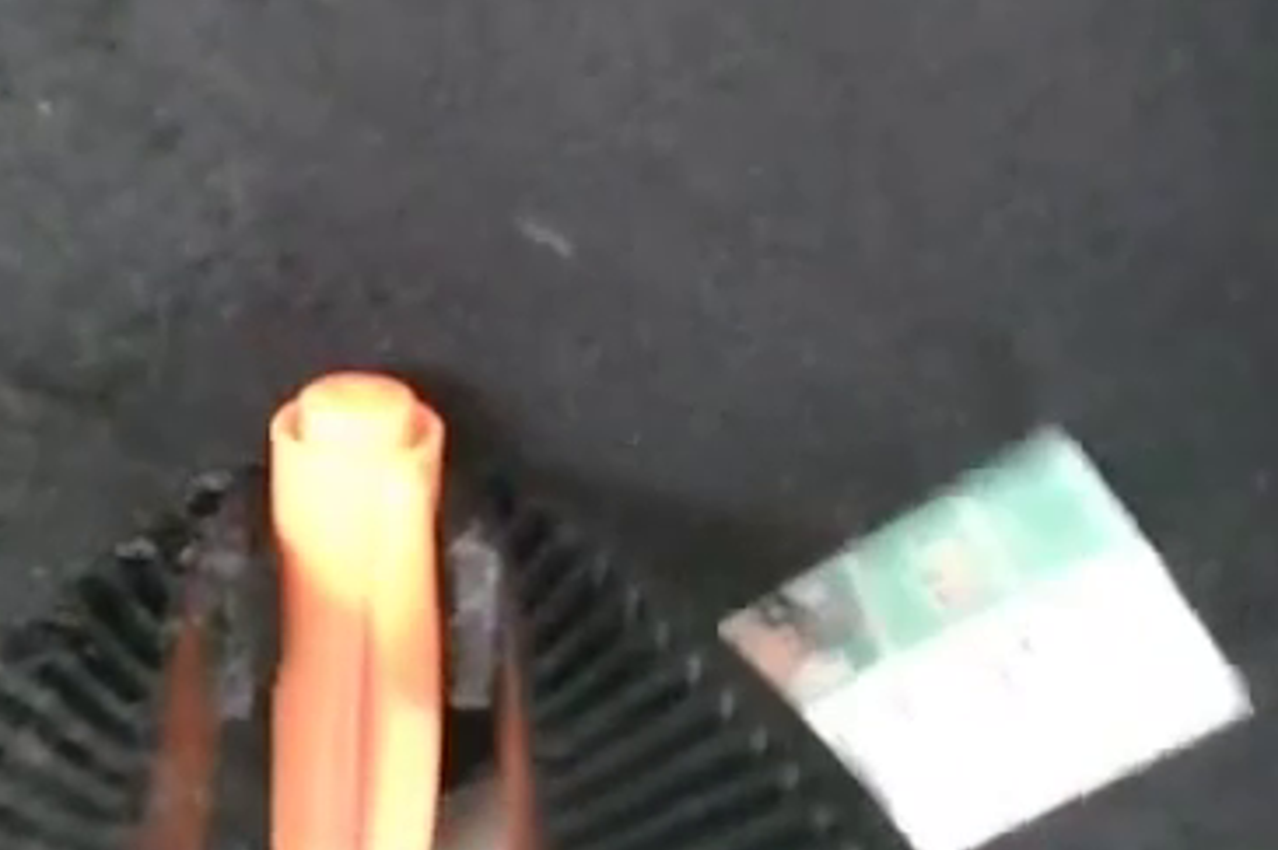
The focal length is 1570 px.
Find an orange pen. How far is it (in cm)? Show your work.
Pixel: (351, 435)
Edges: (274, 771), (439, 771)
Apparent size = 439 − 274 = 165 px
Physical size ≈ 1.4 cm
Depth = focal length × physical size / apparent size = 1570 × 1.4 / 165 = 13.3 cm
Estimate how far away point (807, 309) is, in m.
0.14
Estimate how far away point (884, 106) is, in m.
0.13
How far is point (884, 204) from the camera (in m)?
0.13
